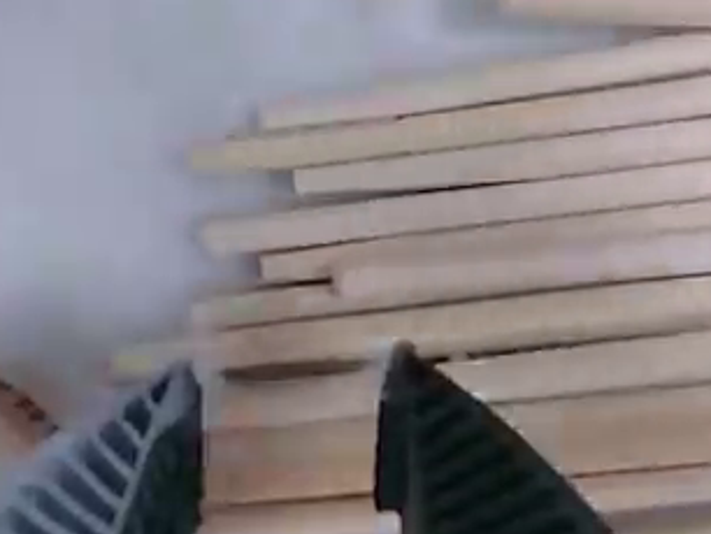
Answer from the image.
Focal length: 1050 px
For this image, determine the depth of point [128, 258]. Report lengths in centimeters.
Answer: 16.0 cm or so.
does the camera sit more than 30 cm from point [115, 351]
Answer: no
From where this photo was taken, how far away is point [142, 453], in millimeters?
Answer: Depth: 110 mm.
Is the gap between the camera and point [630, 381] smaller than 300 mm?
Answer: yes
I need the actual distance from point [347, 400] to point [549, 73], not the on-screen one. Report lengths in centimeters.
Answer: Somewhere around 5.6 cm.
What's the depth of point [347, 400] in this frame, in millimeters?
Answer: 155 mm, roughly.
